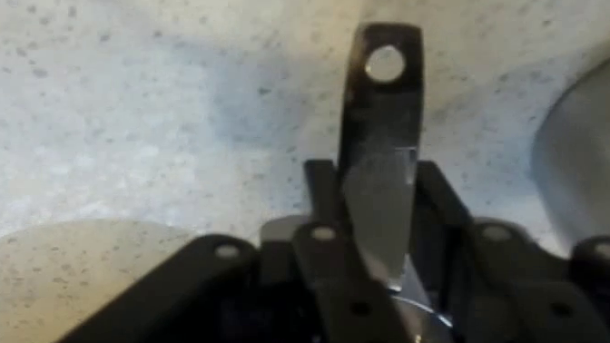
more remote of the spot at pixel (130, 215) and the spot at pixel (360, 300): the spot at pixel (130, 215)
straight-line distance the spot at pixel (600, 228) to the spot at pixel (148, 252): 14.5 centimetres
extra camera distance the spot at pixel (148, 252) compared to the spot at pixel (600, 228): 4.2 centimetres
lens-to-spot at pixel (51, 309) distance: 25.0 centimetres
far object the spot at pixel (106, 308) vs the spot at pixel (12, 209): the spot at pixel (12, 209)
Euclidean the spot at pixel (12, 209)–the spot at pixel (106, 308): 12.5 centimetres
Distance (the spot at pixel (130, 215), the spot at pixel (360, 300)): 14.0 centimetres
